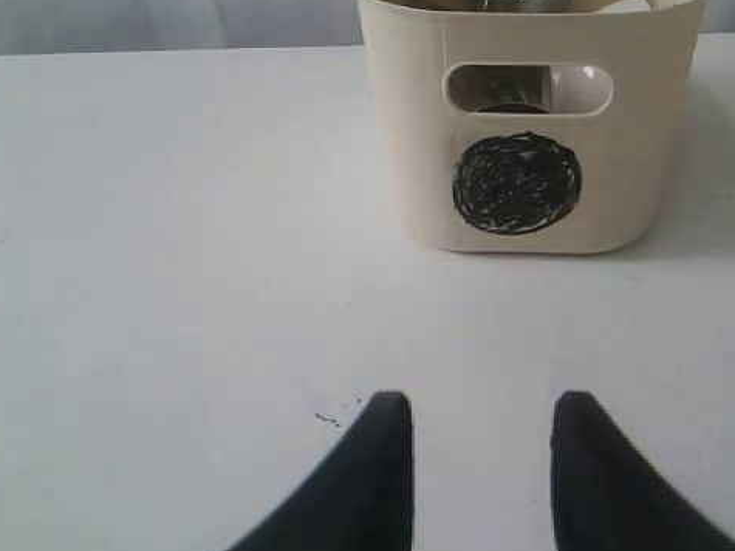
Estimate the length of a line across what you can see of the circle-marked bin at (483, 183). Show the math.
True size ≈ 14.8 cm
Edge pixels: (372, 79), (686, 79)
Size in pixels = 686 - 372 = 314 px
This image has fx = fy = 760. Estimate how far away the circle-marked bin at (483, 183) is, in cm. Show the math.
Distance from the camera = focal length × true size / size in pixels = 760 × 14.8 / 314 = 35.8 cm
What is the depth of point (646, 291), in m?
0.40
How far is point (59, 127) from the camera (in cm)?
56.8
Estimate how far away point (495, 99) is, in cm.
39.1
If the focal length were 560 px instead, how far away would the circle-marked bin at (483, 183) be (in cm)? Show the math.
Distance from the camera = focal length × true size / size in pixels = 560 × 14.8 / 314 = 26.4 cm
